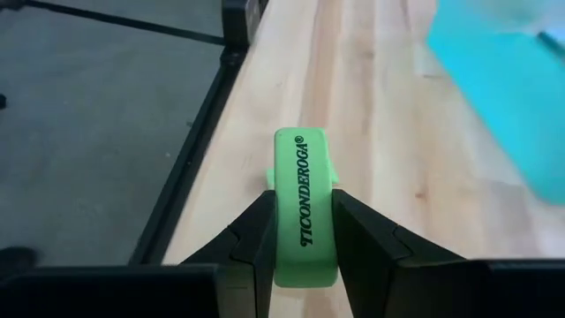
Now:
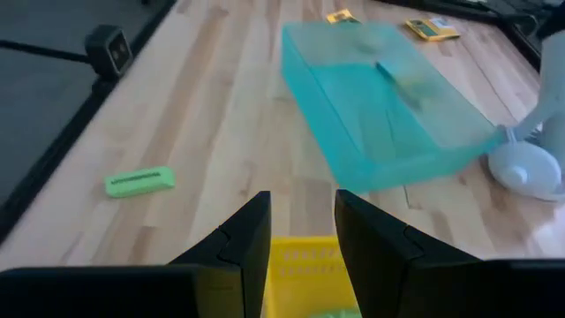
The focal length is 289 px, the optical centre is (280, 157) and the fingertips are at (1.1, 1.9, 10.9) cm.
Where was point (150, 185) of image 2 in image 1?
[312, 179]
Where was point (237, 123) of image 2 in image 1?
[391, 105]
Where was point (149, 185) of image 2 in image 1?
[311, 179]
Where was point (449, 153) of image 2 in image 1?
out of view
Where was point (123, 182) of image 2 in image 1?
[281, 174]
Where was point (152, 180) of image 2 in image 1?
[313, 174]
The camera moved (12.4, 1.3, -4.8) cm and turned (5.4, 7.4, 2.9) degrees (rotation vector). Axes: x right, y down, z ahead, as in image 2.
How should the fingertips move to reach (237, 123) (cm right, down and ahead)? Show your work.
In image 1: (391, 105)
Lens distortion: small
Without the rotation = (391, 105) rotated by (-5.4, -7.4, -2.9) degrees = (347, 130)
Disparity in x = 347 - 237 = 110 px
Pixels from centre = 347 - 280 = 67 px
Depth = (focal length × move right - pixels from centre × move ahead) / disparity = (289 × 12.4 - 67 × (-4.8)) / 110 = (3583.6 - (-321.6)) / 110 = 3905.2 / 110 = 35.5 cm
Right of the camera = (x - centre x) × depth / focal length = (237 - 280) × 35.5 / 289 = -5.3 cm
Down from the camera = (y - centre y) × depth / focal length = (123 - 157) × 35.5 / 289 = -4.2 cm
Offset = (right, down, depth) - fingertips = (-5.3, -4.2, 35.5) - (1.1, 1.9, 10.9) = (-6.4, -6.1, 24.6) cm
Between the fingers? no
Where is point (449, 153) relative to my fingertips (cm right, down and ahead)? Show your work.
In image 1: out of view, so can't triangulate
Depth ≈ 29.4 cm
Right of the camera ≈ 17.4 cm
Down from the camera ≈ -0.4 cm
Offset = (right, down, depth) - fingertips = (17.4, -0.4, 29.4) - (1.1, 1.9, 10.9) = (16.3, -2.3, 18.5) cm
Between the fingers? no
